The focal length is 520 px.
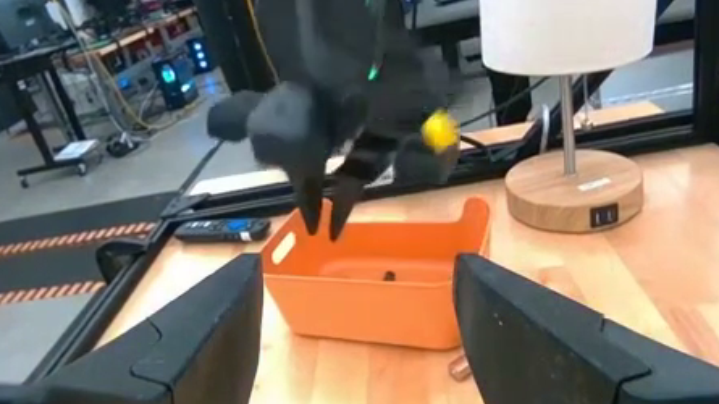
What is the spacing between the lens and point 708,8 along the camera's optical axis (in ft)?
1.940

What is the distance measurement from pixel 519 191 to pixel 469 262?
50.1cm

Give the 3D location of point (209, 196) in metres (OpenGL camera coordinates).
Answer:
(-0.232, 0.009, -0.793)

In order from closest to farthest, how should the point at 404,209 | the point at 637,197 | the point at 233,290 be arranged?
1. the point at 233,290
2. the point at 637,197
3. the point at 404,209

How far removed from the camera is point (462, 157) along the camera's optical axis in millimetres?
719

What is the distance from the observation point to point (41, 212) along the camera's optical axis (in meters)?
3.359

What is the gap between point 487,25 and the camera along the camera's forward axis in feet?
1.638

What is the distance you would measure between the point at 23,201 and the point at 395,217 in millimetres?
3908

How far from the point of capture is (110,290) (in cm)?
60.1

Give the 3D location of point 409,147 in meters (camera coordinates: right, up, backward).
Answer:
(0.032, 0.036, -0.345)

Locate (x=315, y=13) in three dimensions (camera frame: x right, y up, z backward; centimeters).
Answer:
(-2.2, 9.5, -26.0)

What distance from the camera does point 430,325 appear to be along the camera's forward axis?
1.379ft

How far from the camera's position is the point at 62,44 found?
11.905ft

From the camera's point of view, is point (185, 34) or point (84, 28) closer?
point (84, 28)

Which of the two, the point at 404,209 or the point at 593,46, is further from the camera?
the point at 404,209

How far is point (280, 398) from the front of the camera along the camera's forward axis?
1.384 feet

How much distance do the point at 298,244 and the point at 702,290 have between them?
35.6 centimetres

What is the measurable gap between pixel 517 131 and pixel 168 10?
4776mm

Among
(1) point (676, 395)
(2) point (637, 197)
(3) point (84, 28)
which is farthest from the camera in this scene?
(3) point (84, 28)

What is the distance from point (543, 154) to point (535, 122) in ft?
0.214

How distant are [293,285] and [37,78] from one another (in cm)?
450.4

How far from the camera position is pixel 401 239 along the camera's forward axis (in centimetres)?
55.0
